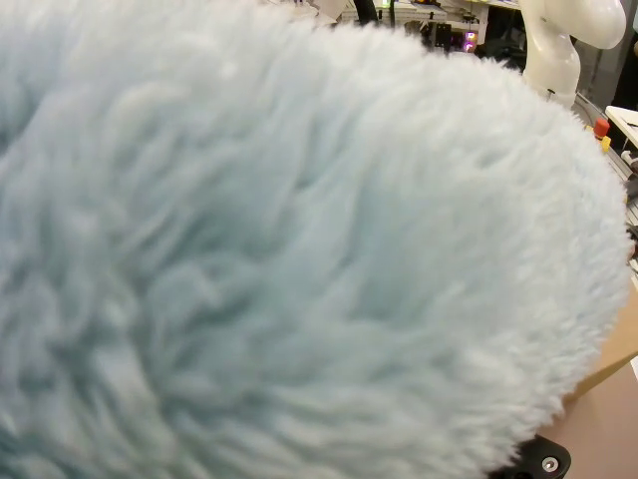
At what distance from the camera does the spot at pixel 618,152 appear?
about 707 millimetres
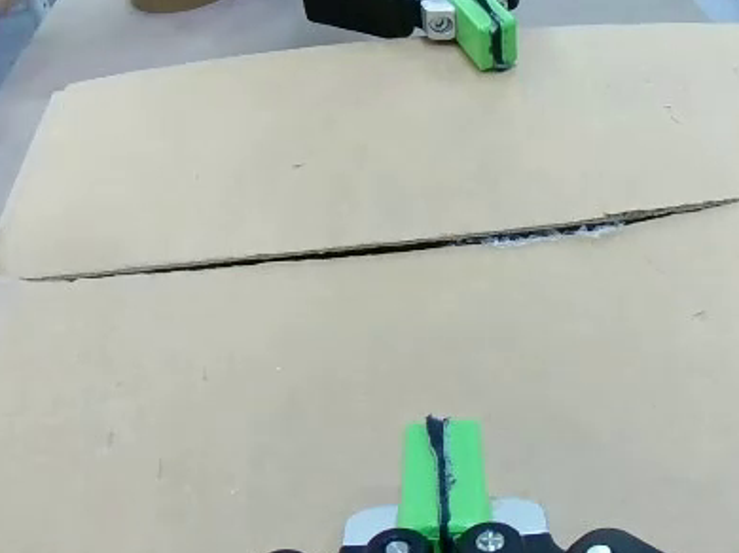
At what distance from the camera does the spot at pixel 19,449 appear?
about 174 millimetres
